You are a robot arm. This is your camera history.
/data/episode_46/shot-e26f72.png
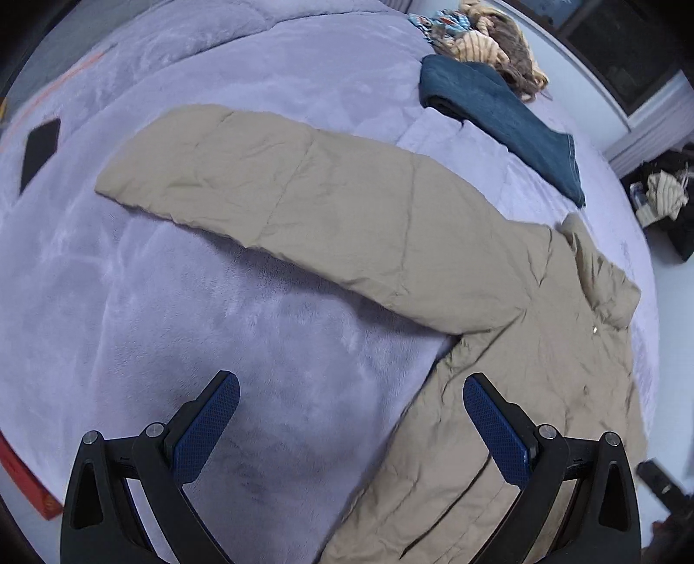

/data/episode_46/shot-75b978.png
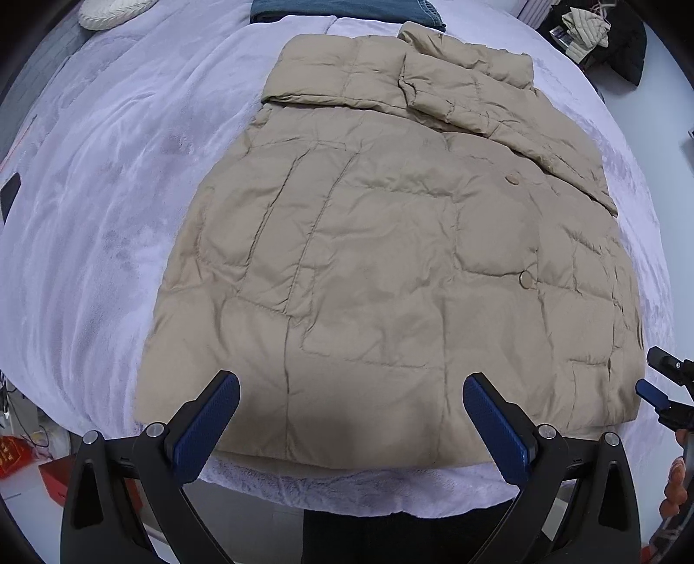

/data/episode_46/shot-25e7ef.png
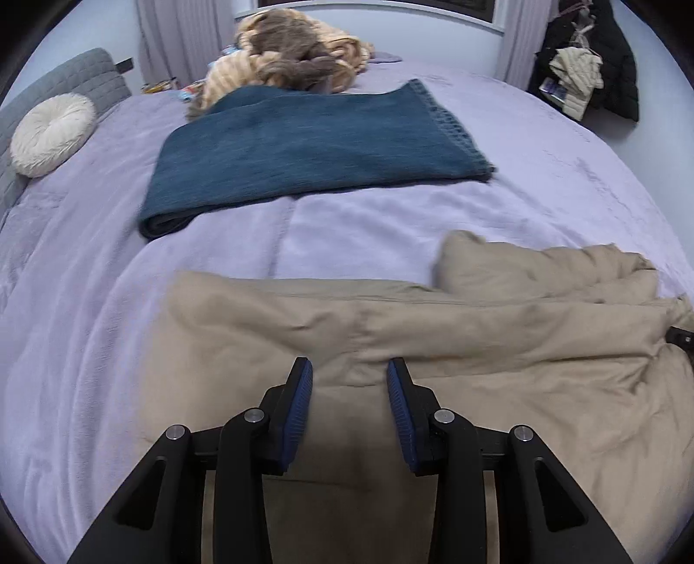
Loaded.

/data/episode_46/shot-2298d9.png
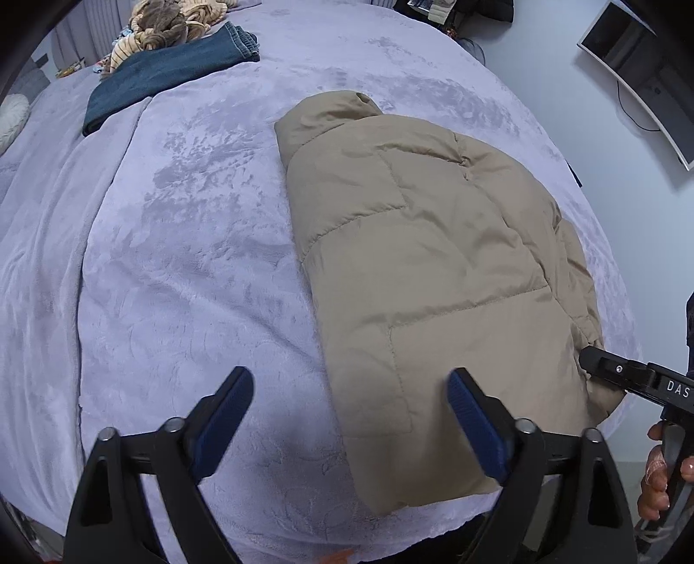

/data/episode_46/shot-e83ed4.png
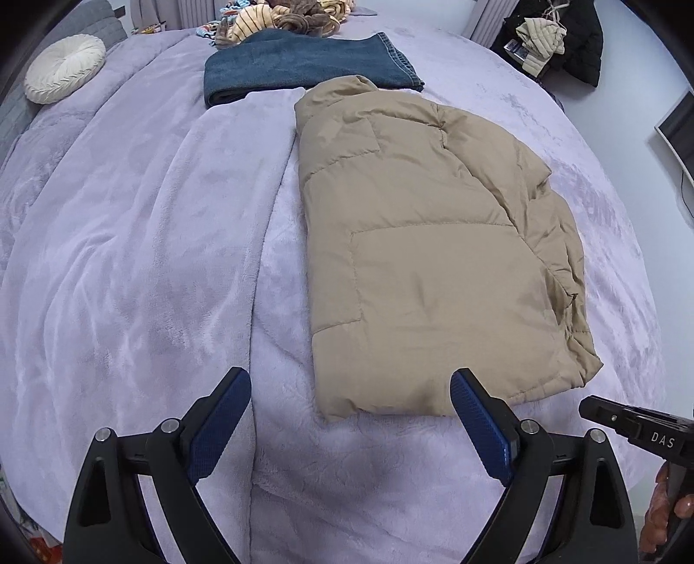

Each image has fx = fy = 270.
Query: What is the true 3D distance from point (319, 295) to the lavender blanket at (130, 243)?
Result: Approx. 236 mm.
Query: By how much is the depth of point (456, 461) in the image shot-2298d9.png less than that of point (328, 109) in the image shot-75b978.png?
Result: 122 mm.
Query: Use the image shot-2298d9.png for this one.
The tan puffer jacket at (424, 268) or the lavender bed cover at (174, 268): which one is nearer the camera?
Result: The tan puffer jacket.
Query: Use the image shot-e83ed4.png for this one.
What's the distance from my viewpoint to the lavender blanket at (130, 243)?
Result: Approx. 223 mm.
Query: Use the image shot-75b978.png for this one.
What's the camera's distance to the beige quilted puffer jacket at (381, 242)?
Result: Approx. 189 mm.
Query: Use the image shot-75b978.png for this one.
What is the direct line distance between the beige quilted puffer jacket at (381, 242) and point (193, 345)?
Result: Approx. 153 mm.
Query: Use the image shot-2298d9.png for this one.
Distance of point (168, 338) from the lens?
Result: Approx. 213 mm.
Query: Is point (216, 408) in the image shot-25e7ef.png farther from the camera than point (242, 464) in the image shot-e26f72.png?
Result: No.
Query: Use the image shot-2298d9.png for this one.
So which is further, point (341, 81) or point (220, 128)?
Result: Point (341, 81).
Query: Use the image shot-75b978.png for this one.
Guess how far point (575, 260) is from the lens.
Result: Approx. 205 mm.
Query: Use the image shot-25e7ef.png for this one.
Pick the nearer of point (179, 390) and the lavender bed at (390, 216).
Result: Point (179, 390).
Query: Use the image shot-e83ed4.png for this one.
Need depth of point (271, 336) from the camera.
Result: Approx. 233 mm.
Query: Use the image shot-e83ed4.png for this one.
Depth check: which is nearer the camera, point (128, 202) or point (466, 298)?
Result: Point (466, 298).
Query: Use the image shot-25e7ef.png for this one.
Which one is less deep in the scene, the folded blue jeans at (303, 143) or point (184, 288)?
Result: Point (184, 288).
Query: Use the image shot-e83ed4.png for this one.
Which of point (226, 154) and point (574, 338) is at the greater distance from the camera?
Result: Point (226, 154).
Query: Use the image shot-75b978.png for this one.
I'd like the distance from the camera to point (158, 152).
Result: Approx. 218 mm.
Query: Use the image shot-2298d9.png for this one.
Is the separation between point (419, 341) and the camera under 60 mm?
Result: No.
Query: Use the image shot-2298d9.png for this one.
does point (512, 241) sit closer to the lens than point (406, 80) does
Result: Yes.
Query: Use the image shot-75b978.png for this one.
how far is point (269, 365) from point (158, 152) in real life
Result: Approx. 274 mm.
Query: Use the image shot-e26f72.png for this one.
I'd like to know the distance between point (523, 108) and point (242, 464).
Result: Approx. 751 mm.
